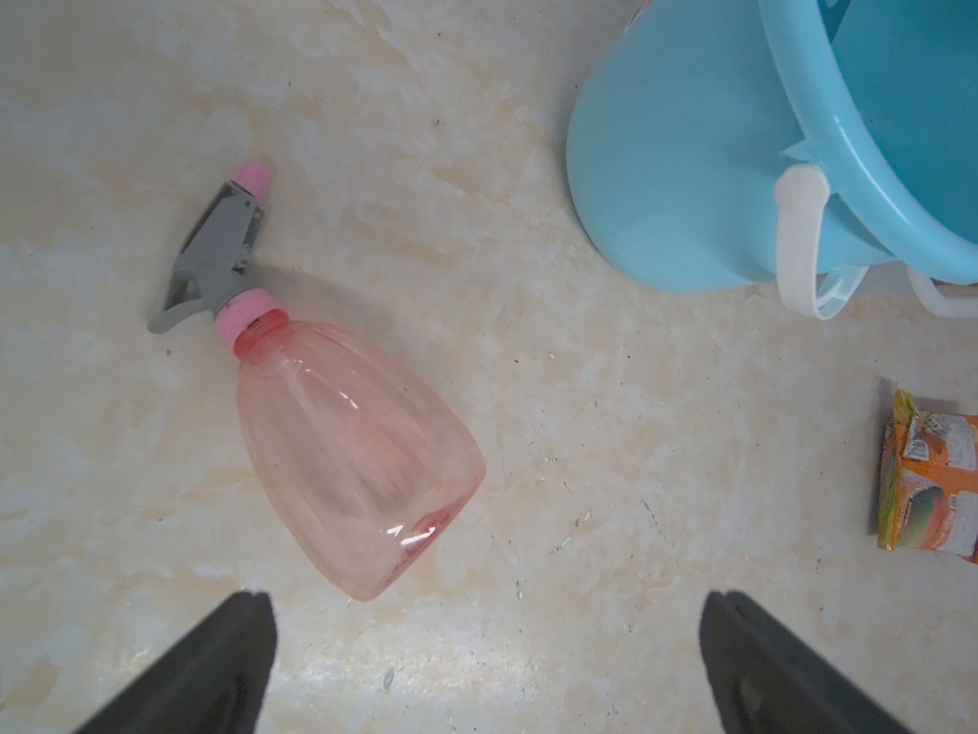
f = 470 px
**Question:** I need to line up with the translucent pink spray bottle @ (366, 458). How far sideways?
**Answer:** left: 4 cm

**Question:** how far is the translucent pink spray bottle @ (366, 458) in front of gripper along the direction its pointing
**Answer:** 9 cm

